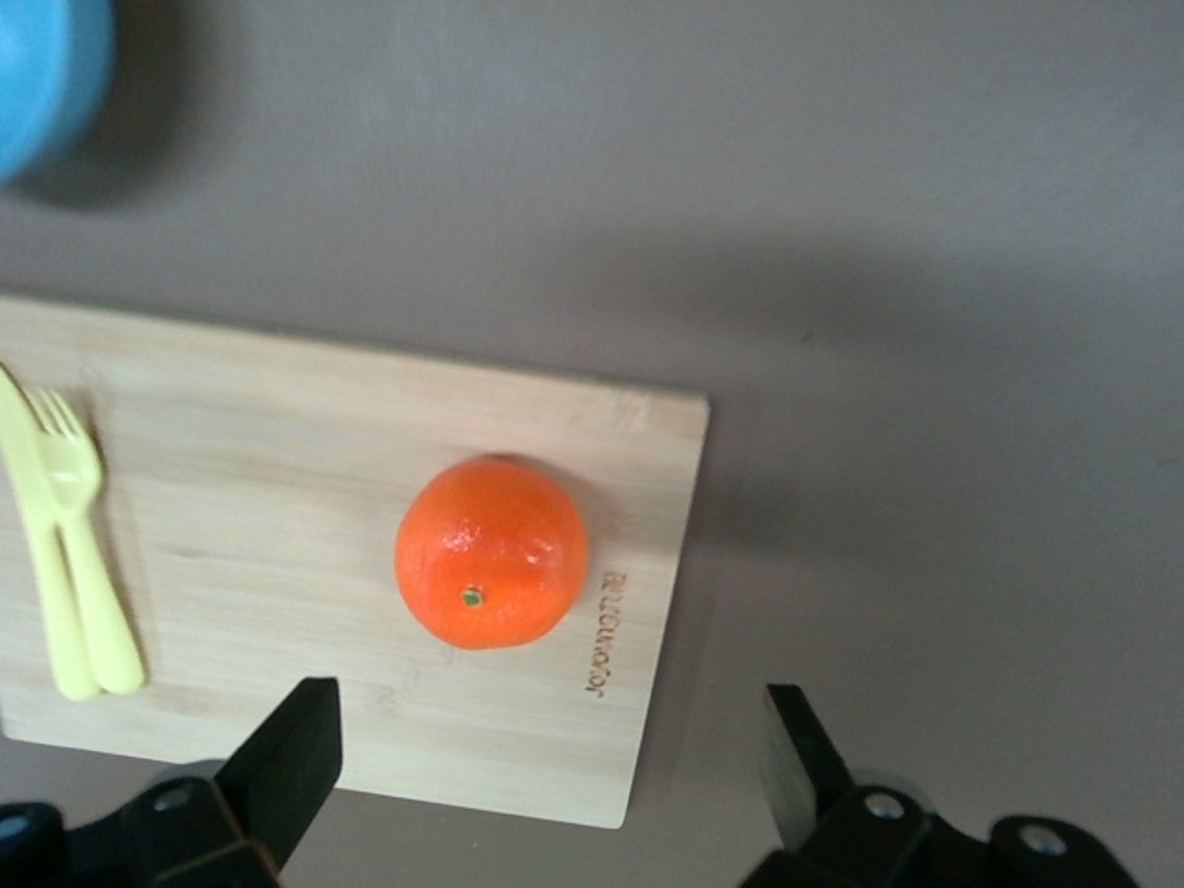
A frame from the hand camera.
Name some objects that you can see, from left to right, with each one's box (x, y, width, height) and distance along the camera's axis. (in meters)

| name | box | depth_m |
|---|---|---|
| wooden cutting board | [0, 296, 709, 531] | 0.316 |
| yellow knife | [0, 364, 100, 337] | 0.341 |
| yellow fork | [28, 388, 116, 306] | 0.308 |
| orange fruit | [394, 457, 194, 192] | 0.262 |

